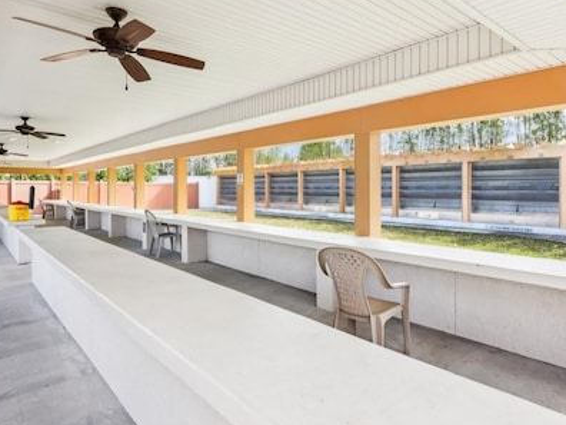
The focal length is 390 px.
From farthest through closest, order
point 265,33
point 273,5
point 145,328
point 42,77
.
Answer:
point 42,77, point 265,33, point 273,5, point 145,328

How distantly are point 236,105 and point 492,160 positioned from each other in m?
6.68

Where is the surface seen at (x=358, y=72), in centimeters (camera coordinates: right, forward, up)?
(82, 418, 154)

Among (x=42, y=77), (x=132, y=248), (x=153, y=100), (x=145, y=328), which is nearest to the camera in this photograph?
(x=145, y=328)

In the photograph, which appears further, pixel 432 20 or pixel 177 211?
pixel 177 211

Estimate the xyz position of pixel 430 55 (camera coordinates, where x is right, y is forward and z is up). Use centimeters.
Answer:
(135, 349, 144)

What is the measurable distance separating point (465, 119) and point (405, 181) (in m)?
7.77

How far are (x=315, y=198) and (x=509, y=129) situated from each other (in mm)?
6969

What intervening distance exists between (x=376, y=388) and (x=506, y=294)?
2813 mm

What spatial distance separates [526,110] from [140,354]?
12.4 feet

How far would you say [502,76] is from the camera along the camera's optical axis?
11.7 feet

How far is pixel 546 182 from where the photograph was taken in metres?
8.74

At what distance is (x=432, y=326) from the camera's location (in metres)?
3.86

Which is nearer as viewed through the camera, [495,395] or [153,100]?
[495,395]

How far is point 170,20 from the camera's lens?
3.08 meters

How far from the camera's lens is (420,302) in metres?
3.95

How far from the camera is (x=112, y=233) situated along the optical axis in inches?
406

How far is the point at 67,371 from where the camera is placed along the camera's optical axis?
2.89 metres

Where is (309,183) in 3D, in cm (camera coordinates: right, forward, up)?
(104, 1529, 116)

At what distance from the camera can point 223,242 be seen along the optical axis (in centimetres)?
689

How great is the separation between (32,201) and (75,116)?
13.6m

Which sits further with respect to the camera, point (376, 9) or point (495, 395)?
point (376, 9)

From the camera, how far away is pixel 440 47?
134 inches
